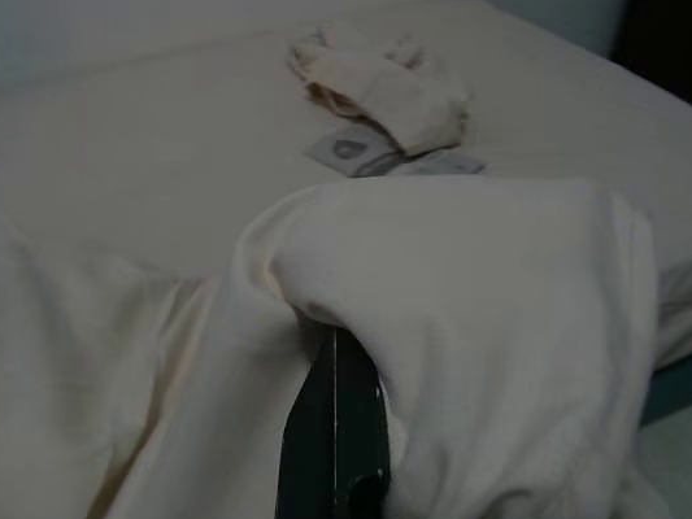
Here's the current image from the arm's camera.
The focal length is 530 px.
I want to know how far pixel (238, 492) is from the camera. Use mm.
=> Its depth is about 111 mm.
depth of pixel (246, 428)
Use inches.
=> I'd estimate 4.4 in.
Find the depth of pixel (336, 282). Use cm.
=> Roughly 9.6 cm from the viewpoint.
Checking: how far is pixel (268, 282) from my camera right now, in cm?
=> That's 11.5 cm.
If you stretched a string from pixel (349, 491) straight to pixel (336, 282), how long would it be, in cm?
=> Straight line: 3.8 cm.
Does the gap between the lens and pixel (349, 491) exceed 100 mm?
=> nope
